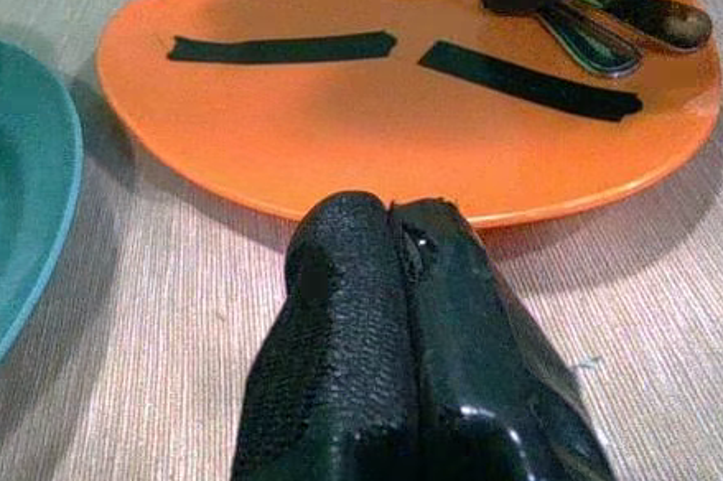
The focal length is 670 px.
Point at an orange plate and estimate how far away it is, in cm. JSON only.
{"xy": [274, 137], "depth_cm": 22.6}
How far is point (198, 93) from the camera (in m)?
0.247
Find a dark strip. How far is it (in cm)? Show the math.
Pixel: (480, 68)
Endpoints: (426, 55), (632, 111)
Size in the image = √((632 - 426)² + (111 - 55)²) = 213 px
Actual size ≈ 7.5 cm
Distance = focal length · actual size / size in the image = 670 · 7.5 / 213 = 23.6 cm
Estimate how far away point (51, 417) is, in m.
0.175
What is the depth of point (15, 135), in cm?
22.9
